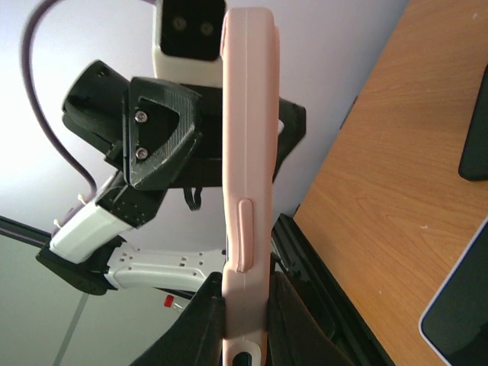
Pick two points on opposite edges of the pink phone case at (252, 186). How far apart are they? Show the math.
Real size ≈ 1.2 cm
Opposite edges: (223, 186), (271, 186)
Size in the image = 271 - 223 = 48 px
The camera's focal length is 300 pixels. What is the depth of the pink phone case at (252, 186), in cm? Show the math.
Depth = focal length · real size / size in the image = 300 · 1.2 / 48 = 7.5 cm
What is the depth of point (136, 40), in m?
0.62
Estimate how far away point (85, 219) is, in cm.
37.3
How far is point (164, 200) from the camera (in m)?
0.74
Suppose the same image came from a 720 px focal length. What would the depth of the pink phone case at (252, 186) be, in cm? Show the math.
Depth = focal length · real size / size in the image = 720 · 1.2 / 48 = 18.0 cm
